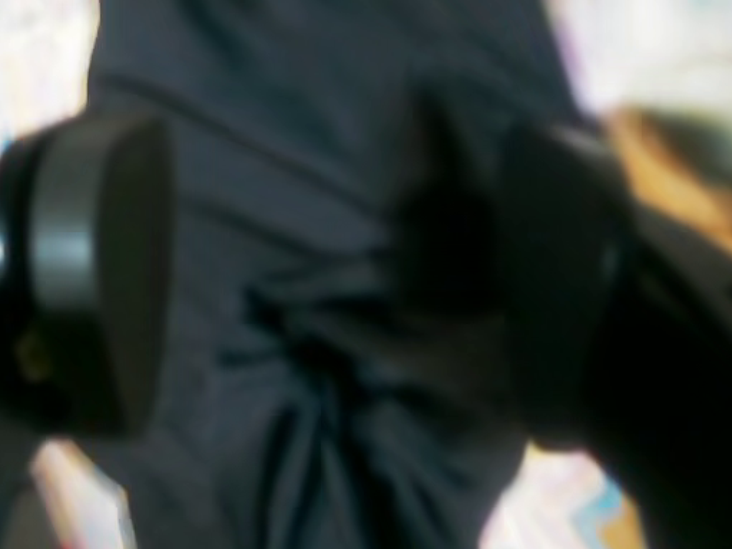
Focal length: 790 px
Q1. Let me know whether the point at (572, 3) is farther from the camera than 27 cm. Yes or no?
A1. no

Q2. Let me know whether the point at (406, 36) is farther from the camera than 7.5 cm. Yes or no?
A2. yes

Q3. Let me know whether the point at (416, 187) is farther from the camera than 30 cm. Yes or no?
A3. no

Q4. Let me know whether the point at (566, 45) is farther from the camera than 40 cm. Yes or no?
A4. no

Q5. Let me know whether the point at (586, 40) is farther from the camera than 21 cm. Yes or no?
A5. no

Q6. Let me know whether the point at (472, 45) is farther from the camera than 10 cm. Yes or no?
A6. yes

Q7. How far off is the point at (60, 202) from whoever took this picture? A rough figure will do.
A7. 8 cm

